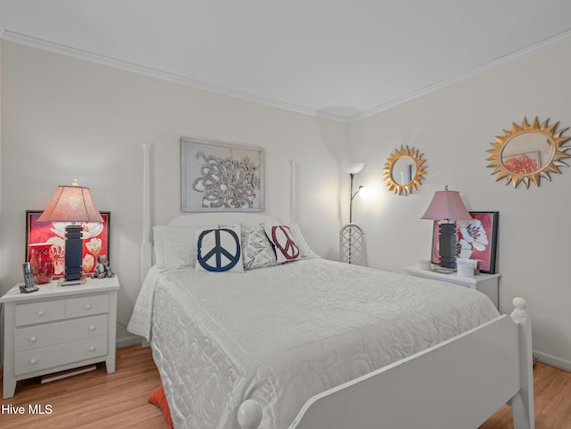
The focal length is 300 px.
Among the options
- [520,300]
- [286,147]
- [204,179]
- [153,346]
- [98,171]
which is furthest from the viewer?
[286,147]

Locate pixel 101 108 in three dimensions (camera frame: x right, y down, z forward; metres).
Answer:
(-1.54, -0.89, 2.47)

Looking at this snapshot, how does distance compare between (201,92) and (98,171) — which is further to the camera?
(201,92)

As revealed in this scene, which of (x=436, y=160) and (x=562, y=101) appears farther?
(x=436, y=160)

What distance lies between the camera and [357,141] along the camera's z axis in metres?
3.91

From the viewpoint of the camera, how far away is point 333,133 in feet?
12.8

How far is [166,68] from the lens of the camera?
265cm

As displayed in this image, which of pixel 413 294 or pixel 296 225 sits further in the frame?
pixel 296 225

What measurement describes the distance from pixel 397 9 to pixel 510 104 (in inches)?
53.1

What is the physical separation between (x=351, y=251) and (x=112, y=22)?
3346 mm

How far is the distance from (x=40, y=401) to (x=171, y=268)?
1.05m

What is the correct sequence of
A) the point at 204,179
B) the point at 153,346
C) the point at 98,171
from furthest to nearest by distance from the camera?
the point at 204,179, the point at 98,171, the point at 153,346

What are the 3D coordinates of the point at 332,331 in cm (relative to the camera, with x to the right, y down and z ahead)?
(18, 45, 114)

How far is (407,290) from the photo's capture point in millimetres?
1701

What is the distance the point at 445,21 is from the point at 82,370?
11.4ft

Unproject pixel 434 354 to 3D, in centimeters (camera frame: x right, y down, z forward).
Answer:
(55, 52, 111)

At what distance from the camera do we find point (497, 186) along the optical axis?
255 centimetres

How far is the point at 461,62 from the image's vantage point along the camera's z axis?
2.58m

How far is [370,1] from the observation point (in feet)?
6.02

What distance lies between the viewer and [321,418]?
0.81m

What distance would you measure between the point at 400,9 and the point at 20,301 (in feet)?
9.83

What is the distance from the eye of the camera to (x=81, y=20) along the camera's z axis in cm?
200

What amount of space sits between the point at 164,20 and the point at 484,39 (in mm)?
2328
